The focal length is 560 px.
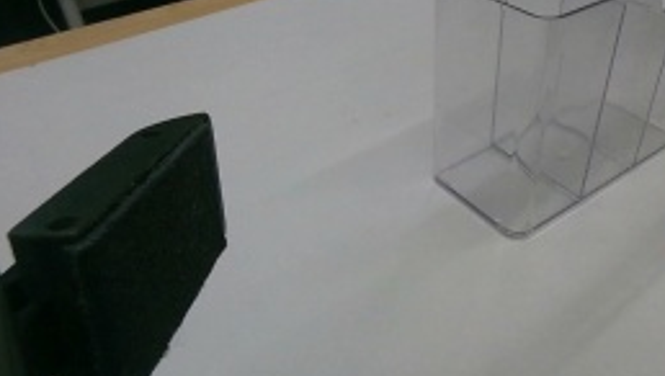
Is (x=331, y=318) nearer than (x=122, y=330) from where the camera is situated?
No

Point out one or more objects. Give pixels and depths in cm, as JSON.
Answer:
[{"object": "organizer", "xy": [578, 101], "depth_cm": 21.0}]

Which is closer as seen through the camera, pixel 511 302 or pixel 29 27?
pixel 511 302

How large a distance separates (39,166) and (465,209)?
0.759ft

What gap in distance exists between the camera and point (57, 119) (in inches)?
14.42

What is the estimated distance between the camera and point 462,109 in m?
0.238

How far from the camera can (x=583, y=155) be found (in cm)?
23.6

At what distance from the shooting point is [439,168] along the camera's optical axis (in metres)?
0.273

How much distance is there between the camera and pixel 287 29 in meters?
0.445

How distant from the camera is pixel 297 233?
0.262 metres

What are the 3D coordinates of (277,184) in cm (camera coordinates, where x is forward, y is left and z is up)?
(29.3, 2.7, 0.2)

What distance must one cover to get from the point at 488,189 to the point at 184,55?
10.54 inches

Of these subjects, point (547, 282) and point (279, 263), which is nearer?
point (547, 282)

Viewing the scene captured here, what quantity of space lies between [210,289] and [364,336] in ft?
0.229

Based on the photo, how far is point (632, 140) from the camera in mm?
252

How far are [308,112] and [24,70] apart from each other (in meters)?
0.219

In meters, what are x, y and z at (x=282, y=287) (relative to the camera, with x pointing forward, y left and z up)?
(0.239, 0.020, -0.041)

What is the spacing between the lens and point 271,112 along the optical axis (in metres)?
0.350
